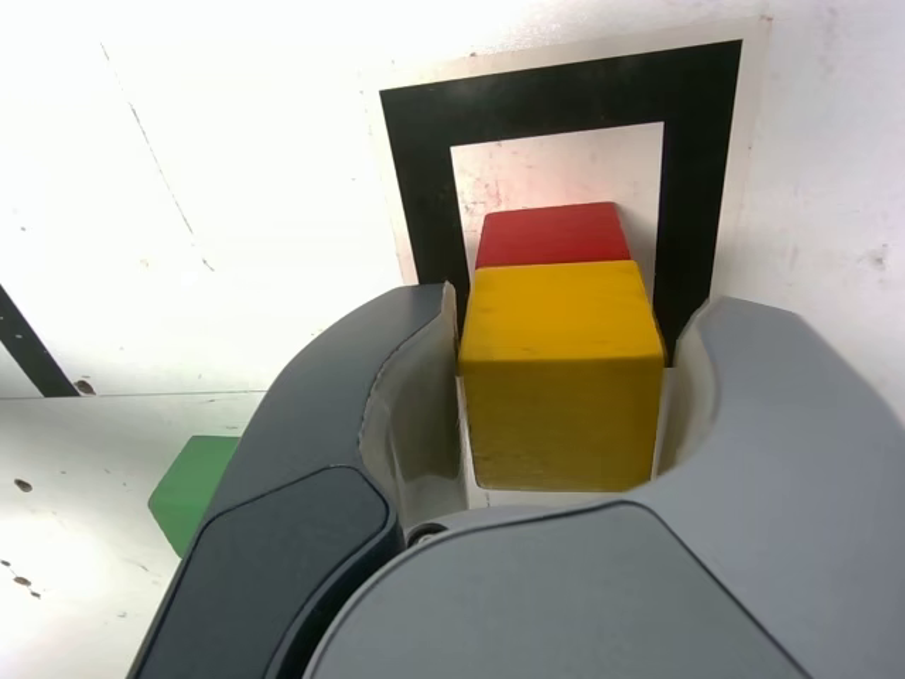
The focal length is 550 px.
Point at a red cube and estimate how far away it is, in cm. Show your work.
Location: (552, 235)
Opposite edges: (479, 238), (622, 230)
Size in the image = √((622 − 479)² + (238 − 230)²) = 143 px
Actual size ≈ 4.0 cm
Depth = focal length × actual size / size in the image = 550 × 4.0 / 143 = 15.4 cm
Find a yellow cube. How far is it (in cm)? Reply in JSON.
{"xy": [562, 374], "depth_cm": 10.9}
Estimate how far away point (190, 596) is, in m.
0.06
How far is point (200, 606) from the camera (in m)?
0.06
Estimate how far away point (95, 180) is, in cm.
18.6
